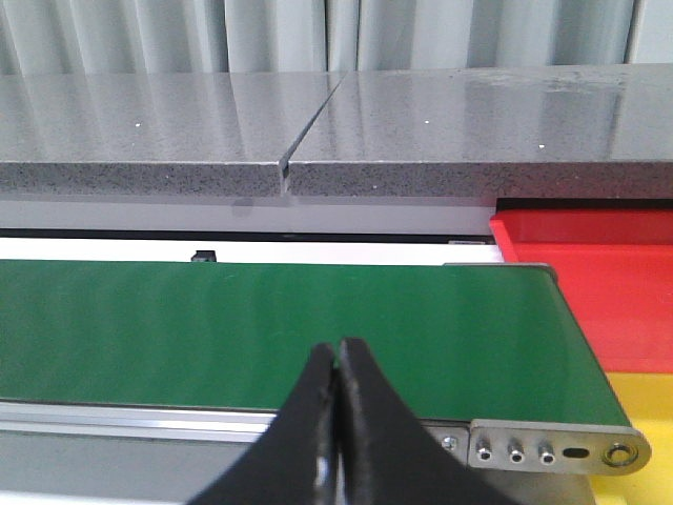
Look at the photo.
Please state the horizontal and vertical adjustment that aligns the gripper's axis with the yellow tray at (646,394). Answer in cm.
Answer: The gripper should go 19.4 centimetres right and 13.7 centimetres down.
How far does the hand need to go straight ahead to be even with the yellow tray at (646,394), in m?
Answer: Something like 0.180 metres.
